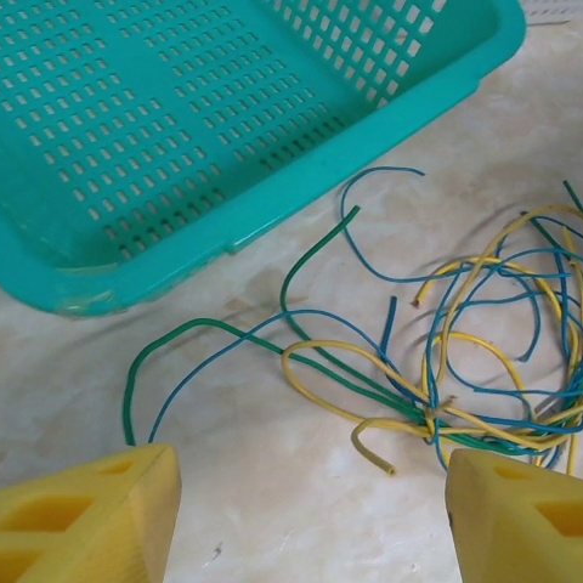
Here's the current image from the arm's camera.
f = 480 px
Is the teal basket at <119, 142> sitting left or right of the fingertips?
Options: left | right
left
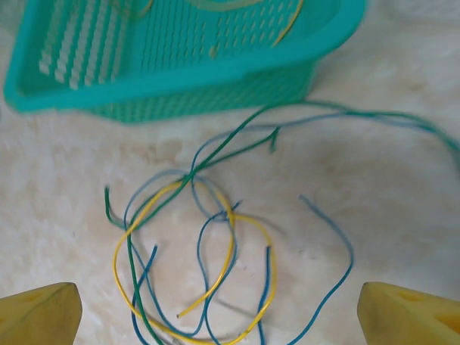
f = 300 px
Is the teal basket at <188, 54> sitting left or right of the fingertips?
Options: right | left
left
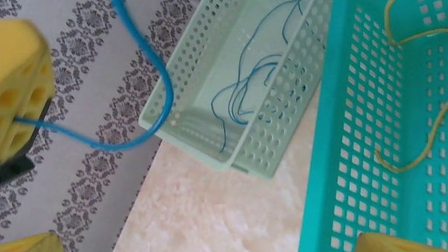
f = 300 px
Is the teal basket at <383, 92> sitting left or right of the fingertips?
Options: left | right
right
